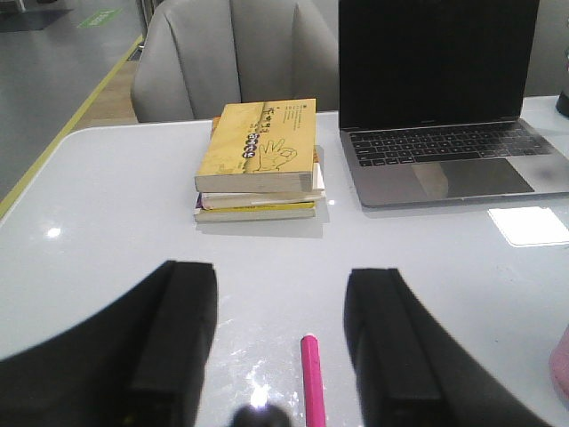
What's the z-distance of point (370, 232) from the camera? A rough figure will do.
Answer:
526 millimetres
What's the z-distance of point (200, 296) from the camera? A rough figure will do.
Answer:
95 millimetres
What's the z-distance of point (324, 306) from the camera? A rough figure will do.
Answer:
440 millimetres
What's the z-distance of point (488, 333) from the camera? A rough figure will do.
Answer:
405 millimetres
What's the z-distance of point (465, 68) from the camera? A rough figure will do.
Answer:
688 millimetres
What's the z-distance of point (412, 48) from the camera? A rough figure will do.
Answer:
671 millimetres
